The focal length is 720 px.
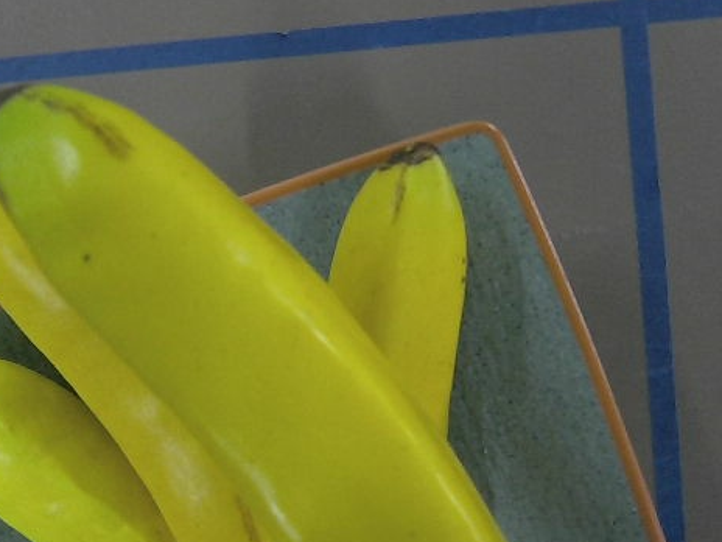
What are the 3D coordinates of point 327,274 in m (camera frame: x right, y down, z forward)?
(-0.011, 0.001, 0.240)

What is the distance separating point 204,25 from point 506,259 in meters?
0.157

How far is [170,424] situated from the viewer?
0.647ft

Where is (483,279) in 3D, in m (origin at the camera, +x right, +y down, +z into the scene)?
(0.039, 0.003, 0.229)

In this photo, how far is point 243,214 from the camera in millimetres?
136

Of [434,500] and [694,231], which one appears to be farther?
[694,231]

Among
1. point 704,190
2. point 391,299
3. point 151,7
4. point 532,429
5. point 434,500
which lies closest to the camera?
point 434,500

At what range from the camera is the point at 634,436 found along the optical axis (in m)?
0.274

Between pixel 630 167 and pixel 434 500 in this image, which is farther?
pixel 630 167

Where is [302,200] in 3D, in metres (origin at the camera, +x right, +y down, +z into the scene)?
(-0.018, -0.022, 0.229)

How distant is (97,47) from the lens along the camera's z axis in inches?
11.66

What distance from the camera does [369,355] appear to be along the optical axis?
0.130 metres

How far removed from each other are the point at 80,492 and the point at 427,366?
0.106 metres

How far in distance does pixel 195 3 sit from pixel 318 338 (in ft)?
0.694

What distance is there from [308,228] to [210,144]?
8.1cm

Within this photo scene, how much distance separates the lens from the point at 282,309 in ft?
0.414

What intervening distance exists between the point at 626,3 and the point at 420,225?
14.5 centimetres

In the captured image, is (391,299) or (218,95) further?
(218,95)

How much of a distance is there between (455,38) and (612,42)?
0.197 ft

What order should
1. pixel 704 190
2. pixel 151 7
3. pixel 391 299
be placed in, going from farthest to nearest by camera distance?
pixel 151 7
pixel 704 190
pixel 391 299

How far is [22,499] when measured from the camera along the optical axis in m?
0.211

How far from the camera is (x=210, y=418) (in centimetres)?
12.6

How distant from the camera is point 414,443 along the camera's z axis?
12.2 centimetres
